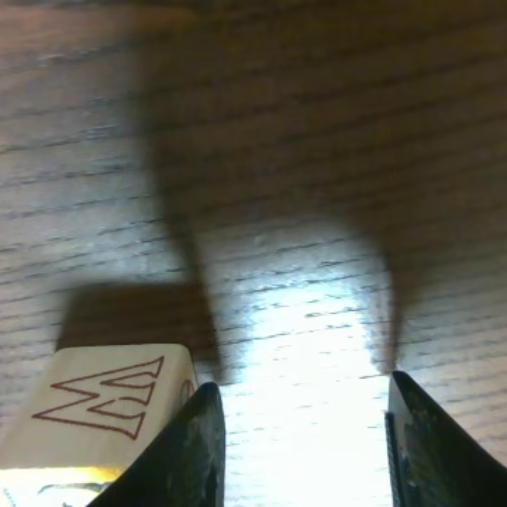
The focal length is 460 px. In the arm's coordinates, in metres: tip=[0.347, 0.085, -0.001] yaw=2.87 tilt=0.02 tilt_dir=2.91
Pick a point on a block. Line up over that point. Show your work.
Block: pixel (111, 392)
Going straight down, the gripper lands at: (292, 386)
Offset right in the image ≈ -0.034 m
Offset up in the image ≈ 0.010 m
Image right, in the arm's axes = (cos(yaw), sin(yaw)) = (cos(2.87), sin(2.87)) = (-0.963, 0.268)
Image up, in the arm's axes = (-sin(yaw), cos(yaw)) = (-0.268, -0.963)
Move = offset right * image right + offset up * image up = -0.034 * (-0.963, 0.268) + 0.010 * (-0.268, -0.963) = (0.030, -0.019) m
New position = tip + move = (0.347, 0.085) + (0.030, -0.019) = (0.377, 0.066) m
Length of the move = sqrt(0.030^2 + (-0.019)^2) = 0.036 m
Already lined up (within 0.02 m)? 0.036 >= 0.02, so no
